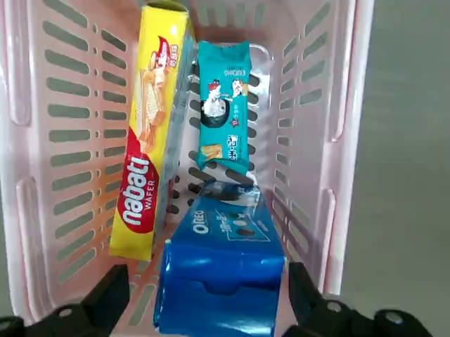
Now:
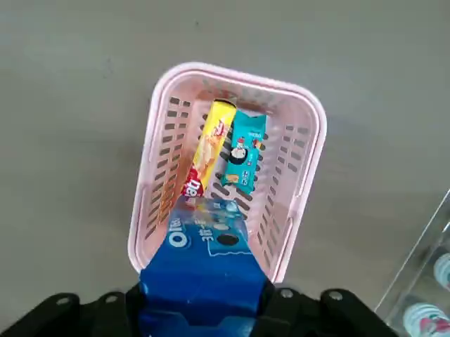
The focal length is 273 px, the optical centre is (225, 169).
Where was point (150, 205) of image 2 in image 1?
[54, 216]
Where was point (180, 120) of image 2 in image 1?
[104, 65]
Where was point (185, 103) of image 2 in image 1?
[107, 36]
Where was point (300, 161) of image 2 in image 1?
[325, 71]
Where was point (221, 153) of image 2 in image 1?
[190, 119]
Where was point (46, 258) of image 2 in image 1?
out of view
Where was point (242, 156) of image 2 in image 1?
[222, 112]
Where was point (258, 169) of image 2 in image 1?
[253, 134]
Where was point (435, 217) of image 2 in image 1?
out of view
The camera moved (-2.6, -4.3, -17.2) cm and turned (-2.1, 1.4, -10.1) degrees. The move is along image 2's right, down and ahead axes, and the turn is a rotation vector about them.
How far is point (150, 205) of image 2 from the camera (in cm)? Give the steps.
Same point in image 1: (54, 216)
Lens distortion: small
Without the rotation = (54, 216) rotated by (2.1, -1.4, 10.1) degrees = (40, 175)
Shift in x = 40 - 150 = -110 px
Pixels from centre = 40 - 225 = -185 px
Depth = (focal length * move right - pixels from centre * move ahead) / shift = (273 * (-2.6) - (-185) * (-17.2)) / (-110) = (-709.8 - 3182) / (-110) = -3891.8 / (-110) = 35.4 cm
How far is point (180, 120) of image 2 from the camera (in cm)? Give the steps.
Same point in image 1: (104, 65)
Lens distortion: small
Without the rotation = (104, 65) rotated by (2.1, -1.4, 10.1) degrees = (116, 31)
Shift in y = 31 - 120 = -89 px
Pixels from centre = 31 - 169 = -138 px
Depth = (focal length * move down - pixels from centre * move ahead) / shift = (273 * (-4.3) - (-138) * (-17.2)) / (-89) = (-1173.9 - 2373.6) / (-89) = -3547.5 / (-89) = 39.9 cm
